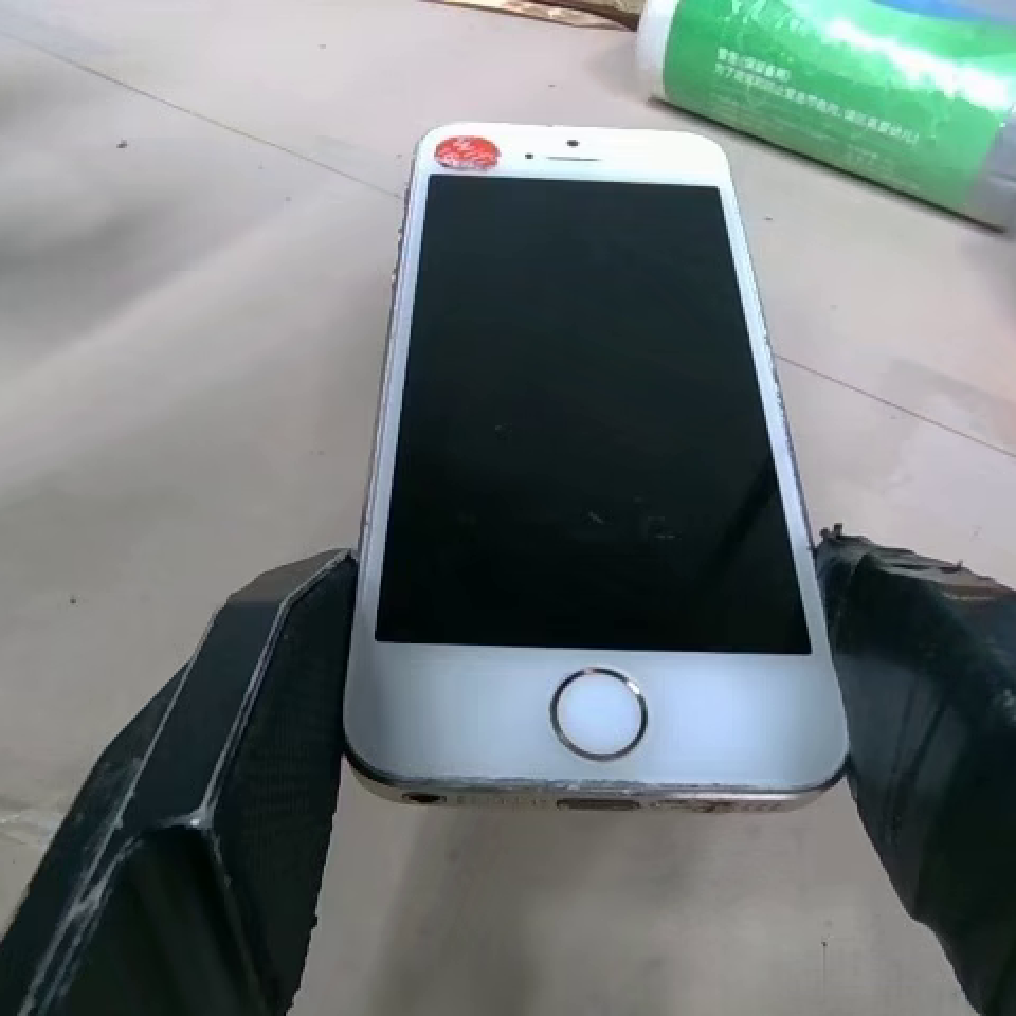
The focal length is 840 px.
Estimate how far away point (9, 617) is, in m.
0.14
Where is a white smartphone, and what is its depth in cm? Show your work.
Pixel: (587, 434)
Edge pixels: (374, 461), (797, 470)
Apparent size = √((797 - 374)² + (470 - 461)²) = 423 px
Real size ≈ 5.5 cm
Depth = focal length · real size / apparent size = 840 · 5.5 / 423 = 10.9 cm
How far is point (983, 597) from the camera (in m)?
0.07
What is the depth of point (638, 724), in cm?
8.8
